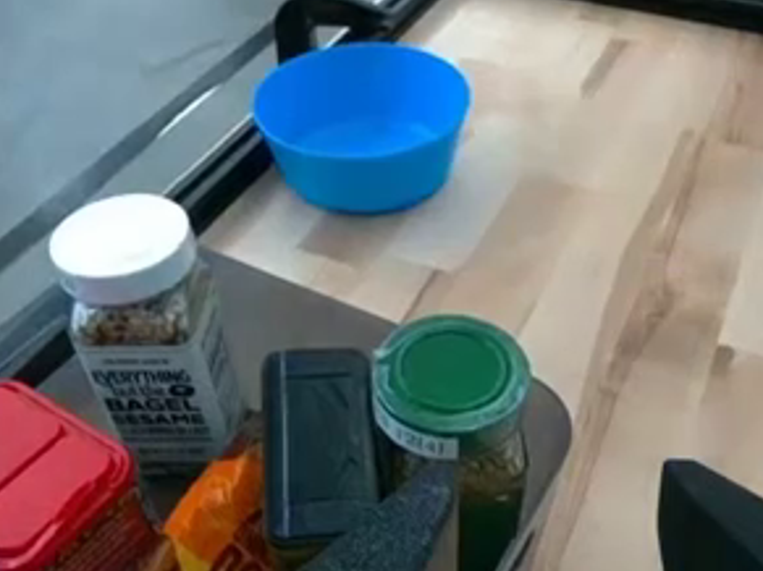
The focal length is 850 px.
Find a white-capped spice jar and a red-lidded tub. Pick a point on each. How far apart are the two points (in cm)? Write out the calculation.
White-capped spice jar: at (145, 331), depth ≈ 28.5 cm
Red-lidded tub: at (11, 475), depth ≈ 24.6 cm
Difference across the image ≈ 4.9 cm
Depth difference = 28.5 - 24.6 = 3.9 cm
Straight-line distance = √(difference across the image² + depth difference²) = √(4.9² + 3.9²) = 6.3 cm
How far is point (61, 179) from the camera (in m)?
2.021
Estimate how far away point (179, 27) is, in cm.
252.9
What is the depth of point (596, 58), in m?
0.591
